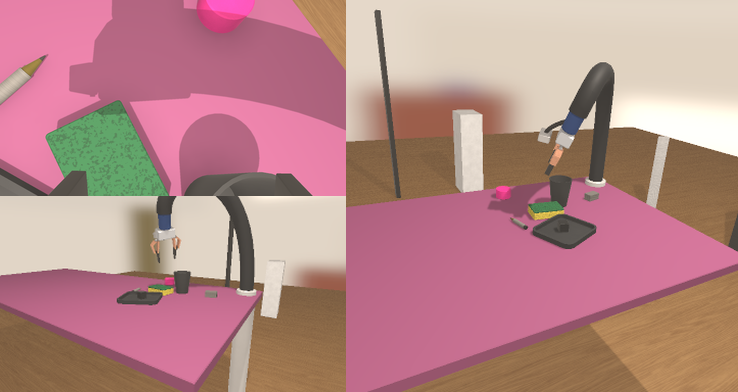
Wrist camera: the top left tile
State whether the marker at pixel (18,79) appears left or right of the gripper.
left
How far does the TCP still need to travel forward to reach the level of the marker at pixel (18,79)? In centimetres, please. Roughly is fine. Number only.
14
